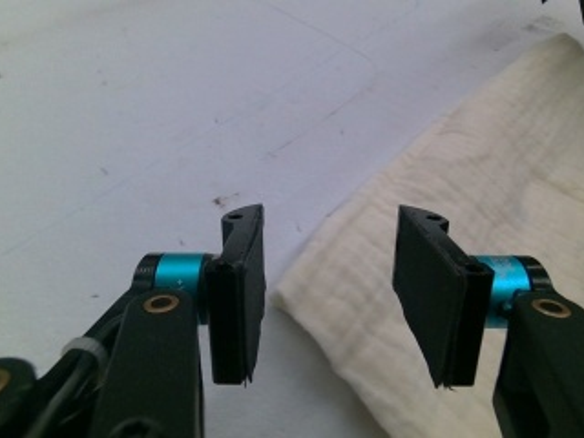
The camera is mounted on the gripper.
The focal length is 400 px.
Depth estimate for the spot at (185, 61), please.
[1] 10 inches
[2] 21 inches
[1] 10 inches
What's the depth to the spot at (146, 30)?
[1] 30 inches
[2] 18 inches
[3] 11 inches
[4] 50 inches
[3] 11 inches
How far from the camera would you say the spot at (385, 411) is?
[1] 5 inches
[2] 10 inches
[1] 5 inches
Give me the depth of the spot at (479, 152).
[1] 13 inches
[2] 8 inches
[2] 8 inches
